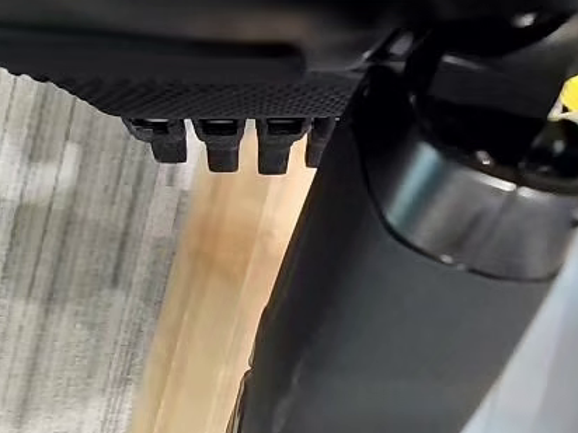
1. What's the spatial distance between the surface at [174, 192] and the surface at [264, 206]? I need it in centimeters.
About 16.4cm
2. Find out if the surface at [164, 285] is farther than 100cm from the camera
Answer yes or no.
No
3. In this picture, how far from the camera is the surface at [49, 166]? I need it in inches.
About 18.0in
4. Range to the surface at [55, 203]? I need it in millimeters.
About 465mm
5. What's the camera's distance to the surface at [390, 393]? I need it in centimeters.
About 6.7cm
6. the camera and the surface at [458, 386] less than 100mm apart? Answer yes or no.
Yes
